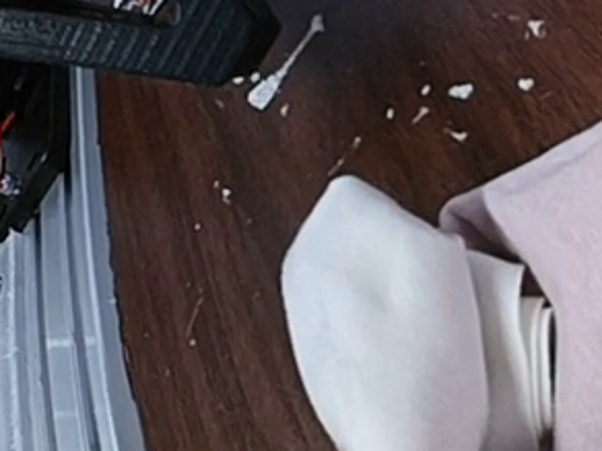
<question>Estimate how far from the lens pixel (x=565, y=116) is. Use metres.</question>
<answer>About 0.114 m.</answer>
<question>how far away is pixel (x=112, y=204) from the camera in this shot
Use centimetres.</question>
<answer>About 24.6 cm.</answer>
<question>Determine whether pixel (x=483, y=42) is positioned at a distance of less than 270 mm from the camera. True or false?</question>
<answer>True.</answer>
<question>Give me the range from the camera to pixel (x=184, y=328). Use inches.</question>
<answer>About 7.3 in.</answer>
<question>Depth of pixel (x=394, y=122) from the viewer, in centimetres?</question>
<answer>About 14.7 cm.</answer>
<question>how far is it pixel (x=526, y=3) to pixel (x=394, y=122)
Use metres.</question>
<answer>About 0.038 m.</answer>
